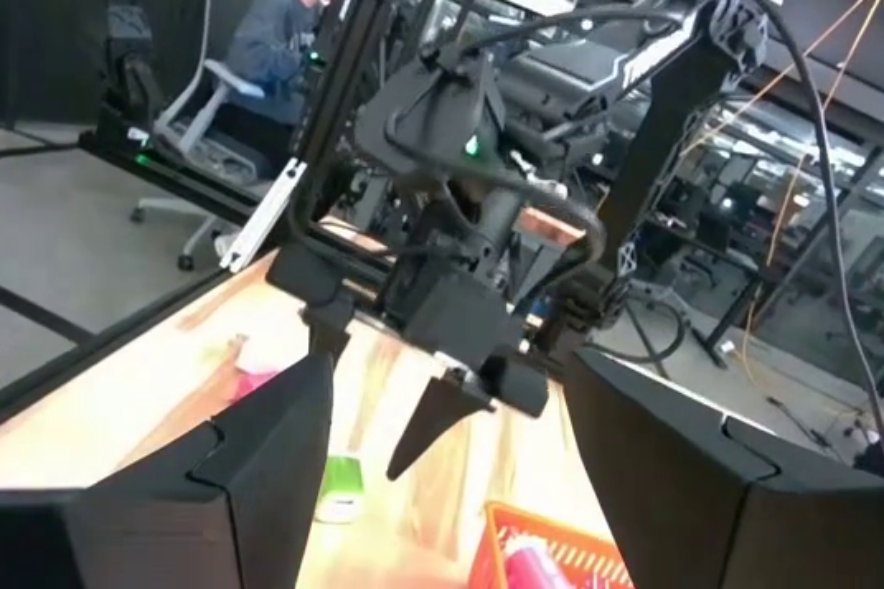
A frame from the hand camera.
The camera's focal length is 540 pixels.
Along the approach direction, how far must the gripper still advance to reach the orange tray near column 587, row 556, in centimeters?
16.4 cm
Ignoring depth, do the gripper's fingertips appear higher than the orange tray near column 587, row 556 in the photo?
Yes
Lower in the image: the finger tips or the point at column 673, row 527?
The point at column 673, row 527
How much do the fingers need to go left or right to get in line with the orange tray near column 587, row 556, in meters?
Right 0.102 m
